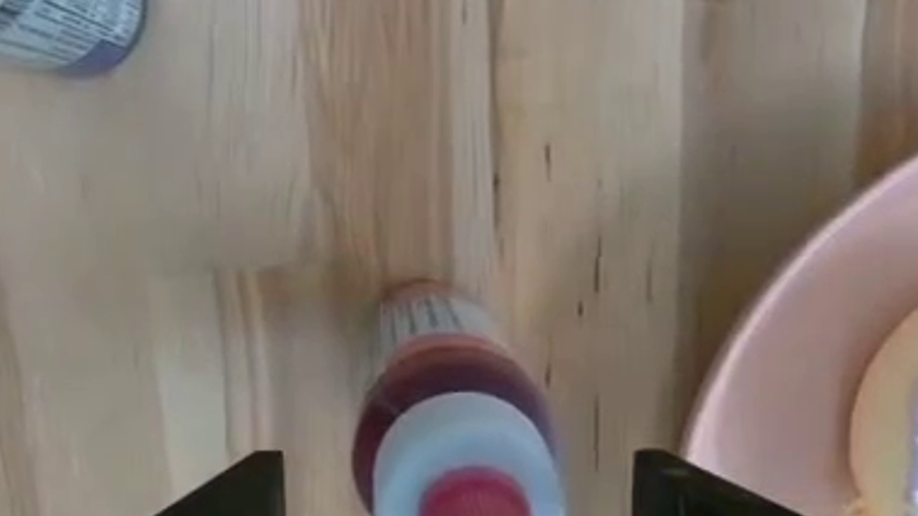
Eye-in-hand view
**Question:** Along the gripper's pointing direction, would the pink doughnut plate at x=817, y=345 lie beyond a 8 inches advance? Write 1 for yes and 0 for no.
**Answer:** 0

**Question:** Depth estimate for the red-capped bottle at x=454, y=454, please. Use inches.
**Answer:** around 4.2 inches

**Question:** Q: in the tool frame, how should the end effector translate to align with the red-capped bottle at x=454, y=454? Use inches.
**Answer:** left by 0.1 inches, up by 0.2 inches

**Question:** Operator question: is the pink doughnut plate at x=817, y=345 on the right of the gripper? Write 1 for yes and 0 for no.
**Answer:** 1

